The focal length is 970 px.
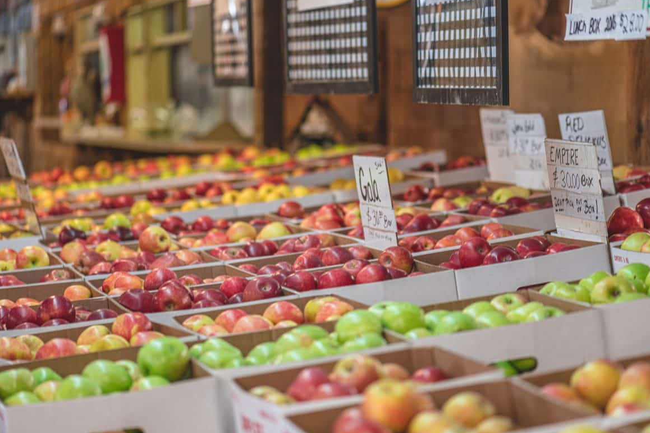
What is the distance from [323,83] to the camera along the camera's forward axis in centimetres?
474

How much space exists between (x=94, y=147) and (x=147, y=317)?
10.6 metres

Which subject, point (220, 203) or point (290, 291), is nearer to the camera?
point (290, 291)

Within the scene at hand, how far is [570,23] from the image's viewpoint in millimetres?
3492

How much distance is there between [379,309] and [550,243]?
1204mm

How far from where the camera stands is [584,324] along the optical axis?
93.0 inches

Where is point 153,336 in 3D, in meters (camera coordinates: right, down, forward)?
(-0.45, 0.31, 2.54)

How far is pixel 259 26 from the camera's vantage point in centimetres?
783

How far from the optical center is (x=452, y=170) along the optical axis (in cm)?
563

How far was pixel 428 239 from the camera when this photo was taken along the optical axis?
12.1 ft

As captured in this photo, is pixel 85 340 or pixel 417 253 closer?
pixel 85 340

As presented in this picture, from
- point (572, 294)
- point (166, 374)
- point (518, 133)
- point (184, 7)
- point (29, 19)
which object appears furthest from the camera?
point (29, 19)

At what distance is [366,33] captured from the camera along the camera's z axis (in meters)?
4.31

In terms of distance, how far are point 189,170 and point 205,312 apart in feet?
14.4

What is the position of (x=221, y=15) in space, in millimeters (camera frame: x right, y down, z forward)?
(-662, -1283, 6227)

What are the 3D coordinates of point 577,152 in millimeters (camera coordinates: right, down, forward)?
(860, -219, 3315)

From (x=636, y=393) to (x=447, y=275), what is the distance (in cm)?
133

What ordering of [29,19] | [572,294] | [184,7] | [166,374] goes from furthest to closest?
[29,19], [184,7], [572,294], [166,374]

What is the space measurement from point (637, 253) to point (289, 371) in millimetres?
1490

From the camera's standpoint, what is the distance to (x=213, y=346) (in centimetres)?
231

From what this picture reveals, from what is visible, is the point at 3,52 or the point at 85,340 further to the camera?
the point at 3,52

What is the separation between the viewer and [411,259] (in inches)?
128

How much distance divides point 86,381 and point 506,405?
35.4 inches
